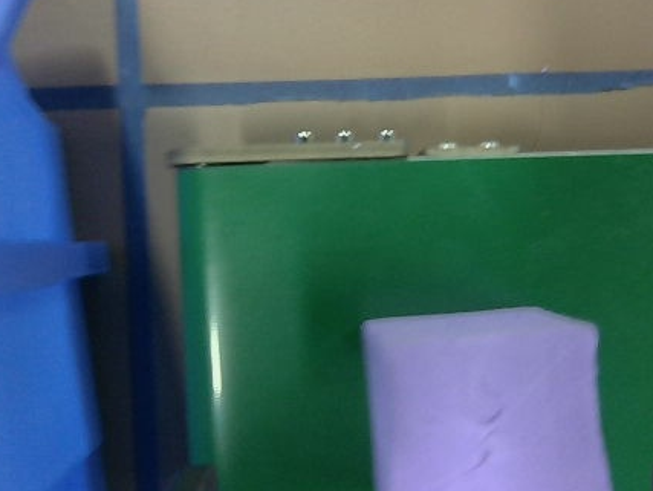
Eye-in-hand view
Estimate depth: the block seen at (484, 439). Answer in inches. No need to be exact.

The camera is 9 inches from the block seen at (484, 439).

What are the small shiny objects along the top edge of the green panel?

Metal screws or bolts

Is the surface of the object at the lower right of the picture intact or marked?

Marked with small nicks

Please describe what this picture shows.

The picture shows a light purple block in front of a glossy green panel with metal fasteners along its top edge, with a blue object at the left and blue tape lines on a tan surface behind.

